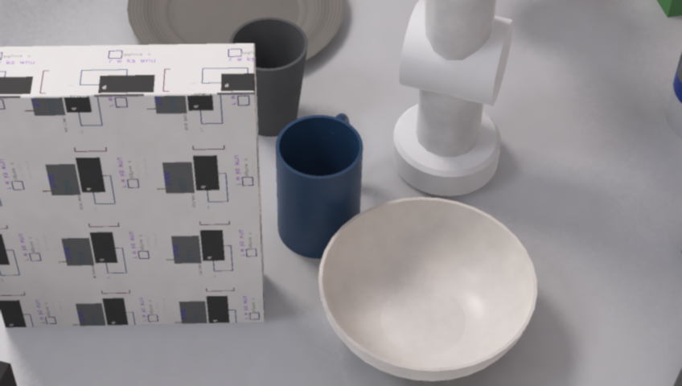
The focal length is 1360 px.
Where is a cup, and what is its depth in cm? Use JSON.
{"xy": [278, 82], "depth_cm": 127.4}
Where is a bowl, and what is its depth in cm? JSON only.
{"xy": [427, 288], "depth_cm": 121.6}
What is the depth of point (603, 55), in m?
1.43
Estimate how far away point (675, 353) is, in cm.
117.9
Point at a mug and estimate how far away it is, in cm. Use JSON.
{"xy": [317, 197], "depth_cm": 117.7}
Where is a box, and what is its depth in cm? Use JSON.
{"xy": [129, 186], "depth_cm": 105.1}
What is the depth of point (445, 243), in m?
1.22
